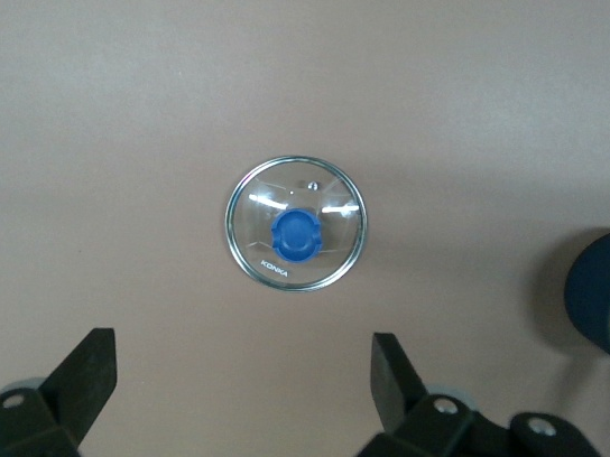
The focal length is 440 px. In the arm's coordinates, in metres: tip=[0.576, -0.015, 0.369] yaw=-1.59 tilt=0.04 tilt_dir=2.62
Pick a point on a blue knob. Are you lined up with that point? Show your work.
Blue knob: at (296, 226)
Spot straight below the gripper: (269, 205)
Error right in the picture: about 0.031 m
Error up in the picture: about -0.016 m
Picture right, in the arm's axes = (cos(yaw), sin(yaw)) = (cos(-1.59), sin(-1.59)) = (-0.019, -1.000)
Picture up, in the arm's axes = (-sin(yaw), cos(yaw)) = (1.000, -0.019)
Move = error right * picture right + error up * picture up = 0.031 * (-0.019, -1.000) + (-0.016) * (1.000, -0.019) = (-0.017, -0.031) m
Goal = tip + move = (0.576, -0.015) + (-0.017, -0.031) = (0.559, -0.046) m
Length of the move = sqrt((-0.017)^2 + (-0.031)^2) = 0.035 m
Lined up (within 0.02 m)? 0.035 >= 0.02, so no
